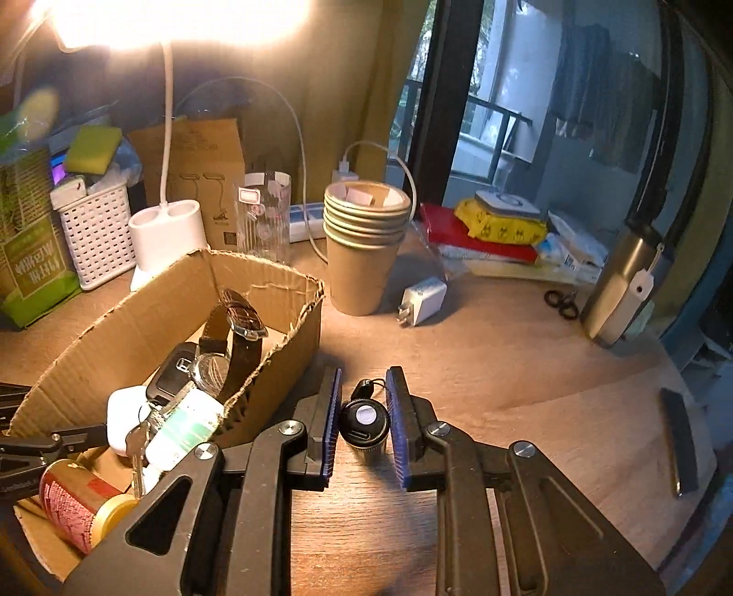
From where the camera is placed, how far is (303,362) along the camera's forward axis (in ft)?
0.64

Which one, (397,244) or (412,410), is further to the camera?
(397,244)

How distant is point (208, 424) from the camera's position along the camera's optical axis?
125mm

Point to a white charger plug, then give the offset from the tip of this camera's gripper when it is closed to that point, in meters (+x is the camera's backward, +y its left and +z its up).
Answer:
(424, 300), offset (-0.126, -0.055, 0.035)

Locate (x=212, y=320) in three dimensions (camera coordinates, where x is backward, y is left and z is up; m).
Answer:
(-0.175, 0.104, -0.015)

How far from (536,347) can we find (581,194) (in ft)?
7.71

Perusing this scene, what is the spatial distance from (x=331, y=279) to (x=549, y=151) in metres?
2.28

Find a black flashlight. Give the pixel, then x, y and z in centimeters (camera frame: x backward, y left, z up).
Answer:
(365, 420), at (-10.4, -0.1, -4.7)

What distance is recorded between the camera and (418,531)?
128 millimetres

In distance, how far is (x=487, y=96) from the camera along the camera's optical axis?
1812 millimetres

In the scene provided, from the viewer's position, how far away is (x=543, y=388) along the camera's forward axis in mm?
222

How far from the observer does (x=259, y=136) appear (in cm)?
31.8

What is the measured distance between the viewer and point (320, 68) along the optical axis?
0.28 m

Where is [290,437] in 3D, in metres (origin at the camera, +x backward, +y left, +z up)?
(-0.075, 0.021, -0.041)

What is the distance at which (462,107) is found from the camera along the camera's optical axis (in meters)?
0.41

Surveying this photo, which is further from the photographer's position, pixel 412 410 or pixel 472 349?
pixel 472 349

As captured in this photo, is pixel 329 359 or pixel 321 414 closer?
pixel 321 414

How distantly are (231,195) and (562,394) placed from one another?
0.41 metres

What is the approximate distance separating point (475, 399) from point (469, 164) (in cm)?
241.2

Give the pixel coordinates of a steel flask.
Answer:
(628,284)
